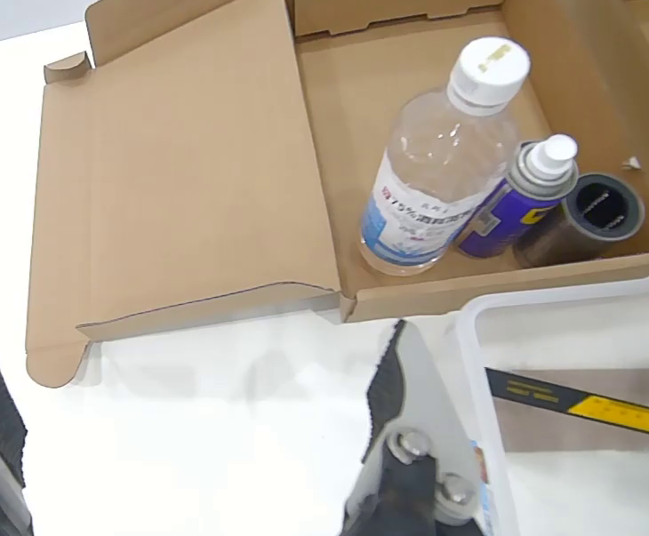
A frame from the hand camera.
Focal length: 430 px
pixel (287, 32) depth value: 38cm
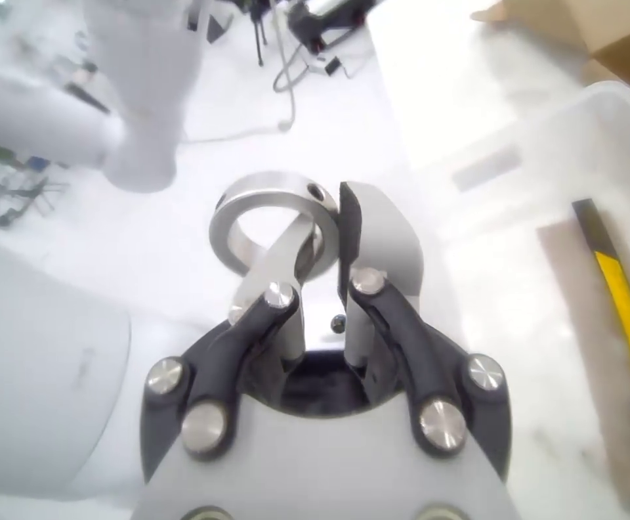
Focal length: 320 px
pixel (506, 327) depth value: 27cm
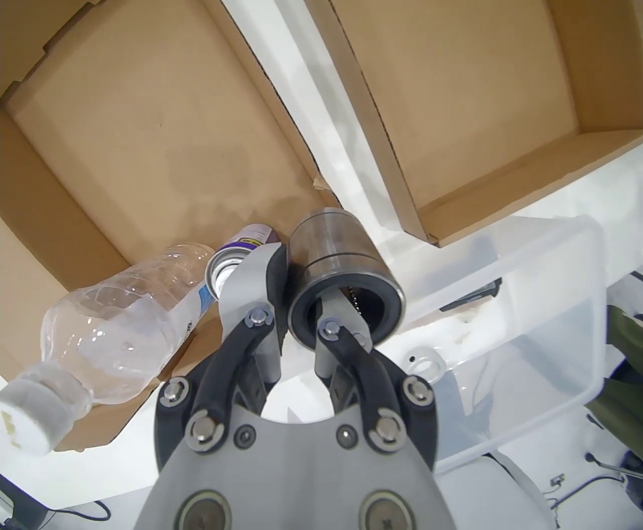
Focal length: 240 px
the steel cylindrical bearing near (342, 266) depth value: 11cm
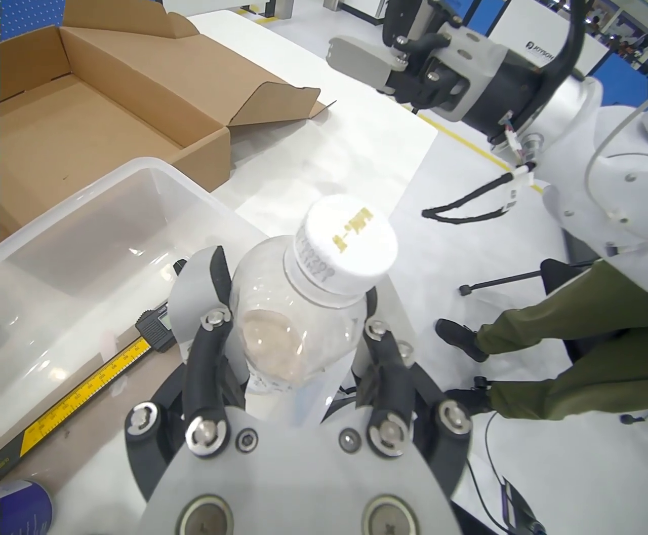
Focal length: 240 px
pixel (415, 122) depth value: 51cm
